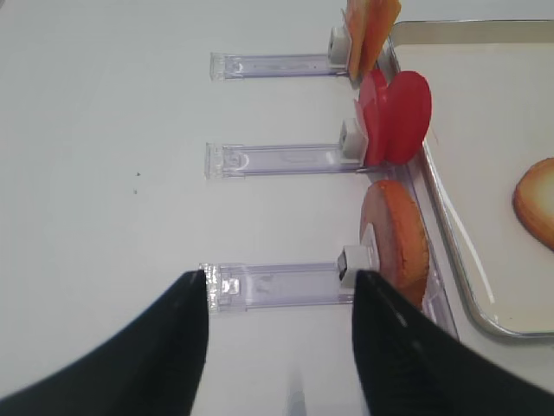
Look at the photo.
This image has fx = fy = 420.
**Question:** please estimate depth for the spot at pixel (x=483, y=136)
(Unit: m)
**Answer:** The spot at pixel (x=483, y=136) sits about 0.412 meters away.

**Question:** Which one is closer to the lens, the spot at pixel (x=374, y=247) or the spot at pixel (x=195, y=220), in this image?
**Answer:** The spot at pixel (x=374, y=247) is closer.

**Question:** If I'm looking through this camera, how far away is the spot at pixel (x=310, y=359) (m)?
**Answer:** It's 0.303 meters away.

